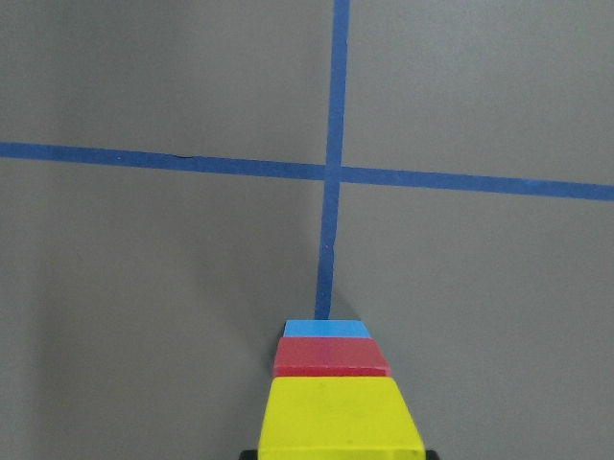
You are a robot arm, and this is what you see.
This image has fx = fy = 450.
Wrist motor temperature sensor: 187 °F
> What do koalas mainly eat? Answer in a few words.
Eucalyptus leaves
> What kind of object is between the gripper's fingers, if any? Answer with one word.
Block
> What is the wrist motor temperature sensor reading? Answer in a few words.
187 °F
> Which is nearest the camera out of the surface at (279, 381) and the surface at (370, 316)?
surface at (279, 381)
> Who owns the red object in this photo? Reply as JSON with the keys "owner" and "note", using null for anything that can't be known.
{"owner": null, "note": "The photo can't show who owns it."}
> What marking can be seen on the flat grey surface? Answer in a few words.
Two crossing blue lines
